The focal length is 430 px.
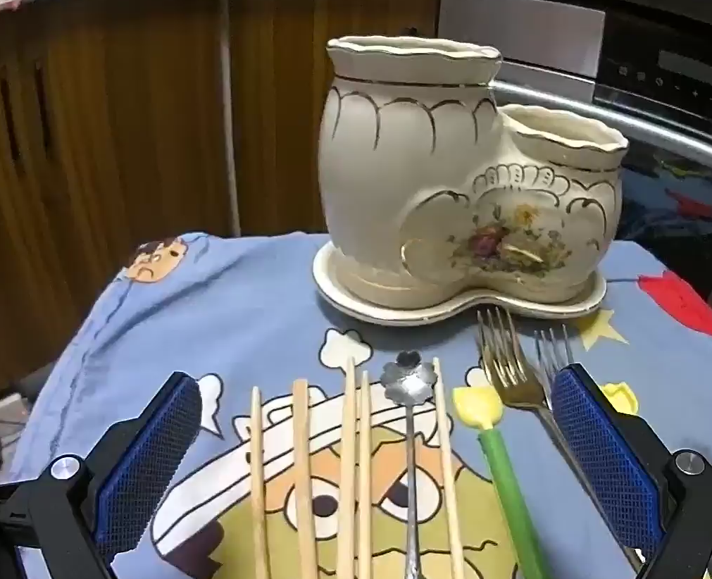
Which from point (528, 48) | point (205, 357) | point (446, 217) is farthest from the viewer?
point (528, 48)

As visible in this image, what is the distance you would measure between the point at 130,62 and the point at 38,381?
2.082 feet

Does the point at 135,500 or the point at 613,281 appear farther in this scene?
the point at 613,281

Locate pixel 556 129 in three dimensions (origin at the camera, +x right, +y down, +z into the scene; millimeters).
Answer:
(124, -97, 235)

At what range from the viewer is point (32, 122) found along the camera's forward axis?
511 mm

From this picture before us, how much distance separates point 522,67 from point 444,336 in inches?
13.15

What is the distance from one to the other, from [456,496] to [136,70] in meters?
0.771

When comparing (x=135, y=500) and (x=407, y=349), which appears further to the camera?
(x=407, y=349)

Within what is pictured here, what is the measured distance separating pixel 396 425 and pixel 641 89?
1.272 feet

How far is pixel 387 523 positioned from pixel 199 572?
7.5 cm

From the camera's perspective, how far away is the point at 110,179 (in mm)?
669

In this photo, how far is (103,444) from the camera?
0.242 ft

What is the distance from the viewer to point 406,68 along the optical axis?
0.517 ft

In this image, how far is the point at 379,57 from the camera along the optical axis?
0.158m

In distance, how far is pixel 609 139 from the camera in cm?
20.4

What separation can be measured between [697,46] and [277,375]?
449 mm

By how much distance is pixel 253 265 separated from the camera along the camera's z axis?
28.0cm

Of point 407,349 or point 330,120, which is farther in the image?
point 407,349

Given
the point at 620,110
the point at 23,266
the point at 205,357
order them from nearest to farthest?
the point at 205,357 → the point at 620,110 → the point at 23,266

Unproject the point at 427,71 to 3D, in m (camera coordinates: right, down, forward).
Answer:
(0.028, -0.087, 0.157)

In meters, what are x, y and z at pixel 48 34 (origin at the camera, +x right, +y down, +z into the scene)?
(-0.491, -0.380, 0.460)

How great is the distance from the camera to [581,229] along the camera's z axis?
7.71 inches

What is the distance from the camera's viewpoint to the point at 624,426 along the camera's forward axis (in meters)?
0.075
